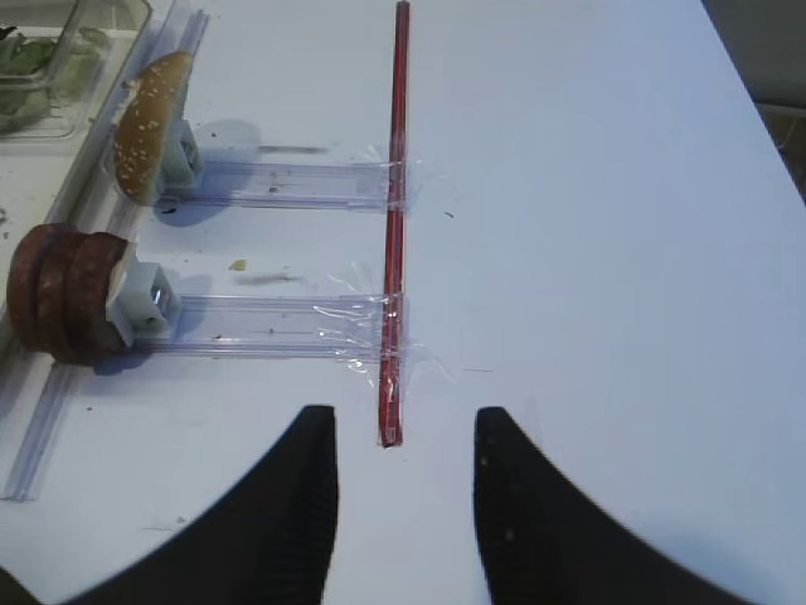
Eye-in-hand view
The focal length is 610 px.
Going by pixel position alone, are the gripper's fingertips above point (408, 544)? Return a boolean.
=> true
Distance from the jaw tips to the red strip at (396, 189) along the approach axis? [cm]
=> 29.8 cm
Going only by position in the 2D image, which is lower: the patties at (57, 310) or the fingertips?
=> the fingertips
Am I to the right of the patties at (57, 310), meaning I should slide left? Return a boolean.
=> true
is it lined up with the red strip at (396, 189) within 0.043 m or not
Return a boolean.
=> true
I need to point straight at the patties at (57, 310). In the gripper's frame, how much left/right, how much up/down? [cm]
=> left 15.5 cm; down 3.9 cm
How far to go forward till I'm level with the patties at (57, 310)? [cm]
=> 15.6 cm
